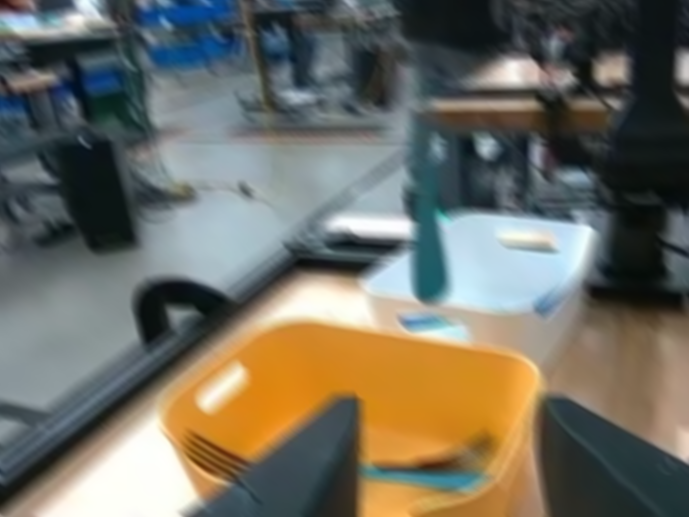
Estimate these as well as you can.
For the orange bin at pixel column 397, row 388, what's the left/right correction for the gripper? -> left: 0.4 inches
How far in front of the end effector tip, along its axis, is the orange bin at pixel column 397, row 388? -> ~12.3 inches
